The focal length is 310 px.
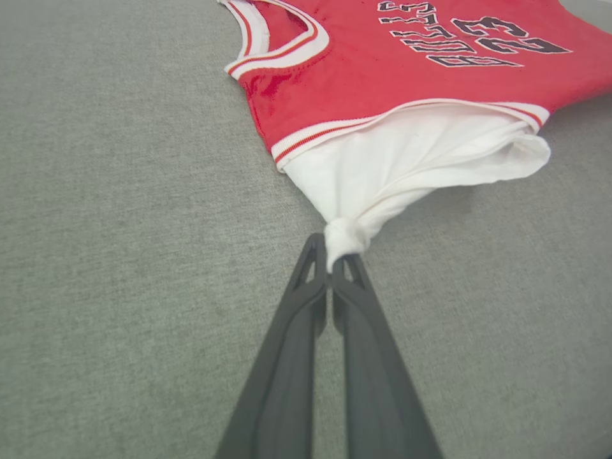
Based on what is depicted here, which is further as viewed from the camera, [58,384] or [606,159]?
[606,159]

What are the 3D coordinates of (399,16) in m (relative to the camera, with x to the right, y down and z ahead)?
(0.095, -0.220, 0.302)

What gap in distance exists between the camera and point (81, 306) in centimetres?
15.4

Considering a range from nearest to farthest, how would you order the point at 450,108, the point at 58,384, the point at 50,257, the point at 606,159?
the point at 58,384 < the point at 50,257 < the point at 450,108 < the point at 606,159

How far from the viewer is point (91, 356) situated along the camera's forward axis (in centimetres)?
14.6

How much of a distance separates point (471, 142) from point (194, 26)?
252 millimetres

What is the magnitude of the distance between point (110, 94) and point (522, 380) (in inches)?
12.11

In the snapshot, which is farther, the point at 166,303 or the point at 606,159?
the point at 606,159

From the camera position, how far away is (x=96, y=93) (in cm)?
22.1

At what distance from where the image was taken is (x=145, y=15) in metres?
0.284

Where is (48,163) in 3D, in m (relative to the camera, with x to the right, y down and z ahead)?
(-0.149, -0.038, 0.191)

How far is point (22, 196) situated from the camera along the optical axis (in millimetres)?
180

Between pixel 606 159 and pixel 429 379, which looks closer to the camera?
pixel 429 379

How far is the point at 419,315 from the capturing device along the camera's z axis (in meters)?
0.160

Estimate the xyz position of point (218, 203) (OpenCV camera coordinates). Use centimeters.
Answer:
(-4.8, -1.5, 18.0)

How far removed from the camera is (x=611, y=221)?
19.2 centimetres

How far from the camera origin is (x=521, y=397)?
14.7 cm

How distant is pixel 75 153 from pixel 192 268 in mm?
107

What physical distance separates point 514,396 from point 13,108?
349 millimetres

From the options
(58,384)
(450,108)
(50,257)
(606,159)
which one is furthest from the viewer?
(606,159)

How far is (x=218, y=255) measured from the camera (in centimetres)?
16.7

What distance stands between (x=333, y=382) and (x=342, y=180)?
0.100m

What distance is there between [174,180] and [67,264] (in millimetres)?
66
